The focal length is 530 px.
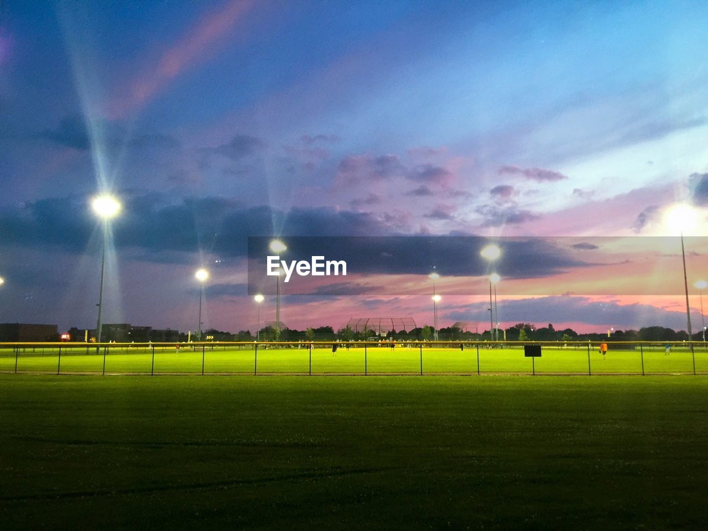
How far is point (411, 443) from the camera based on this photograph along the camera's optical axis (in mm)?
8484

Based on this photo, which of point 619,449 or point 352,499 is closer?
point 352,499

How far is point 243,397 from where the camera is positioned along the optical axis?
1492cm

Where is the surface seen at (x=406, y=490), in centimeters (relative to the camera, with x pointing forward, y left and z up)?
(594, -58, -250)

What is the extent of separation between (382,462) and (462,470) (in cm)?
110

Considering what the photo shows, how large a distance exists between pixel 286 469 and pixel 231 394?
361 inches

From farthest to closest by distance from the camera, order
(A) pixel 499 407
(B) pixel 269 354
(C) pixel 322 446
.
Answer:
(B) pixel 269 354, (A) pixel 499 407, (C) pixel 322 446

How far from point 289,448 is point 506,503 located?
12.3 feet

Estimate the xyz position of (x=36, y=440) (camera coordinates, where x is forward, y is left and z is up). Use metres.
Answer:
(8.85, 5.26, -2.89)

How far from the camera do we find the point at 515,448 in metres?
8.12

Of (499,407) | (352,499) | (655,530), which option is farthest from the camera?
(499,407)

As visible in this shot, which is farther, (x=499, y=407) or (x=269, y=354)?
(x=269, y=354)

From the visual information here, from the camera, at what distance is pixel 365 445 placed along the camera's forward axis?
838 centimetres

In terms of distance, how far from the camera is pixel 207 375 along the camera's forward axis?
923 inches

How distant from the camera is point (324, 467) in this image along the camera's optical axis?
7004 mm

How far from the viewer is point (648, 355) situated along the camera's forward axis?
5131 cm

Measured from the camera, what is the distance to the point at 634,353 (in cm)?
6041

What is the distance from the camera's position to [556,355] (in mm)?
52281

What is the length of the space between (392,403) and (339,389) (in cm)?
390

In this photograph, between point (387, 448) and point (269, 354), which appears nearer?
point (387, 448)

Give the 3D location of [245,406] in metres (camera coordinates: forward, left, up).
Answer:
(12.91, 2.63, -3.41)

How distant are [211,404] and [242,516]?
28.2 feet

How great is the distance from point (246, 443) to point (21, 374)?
20856 mm
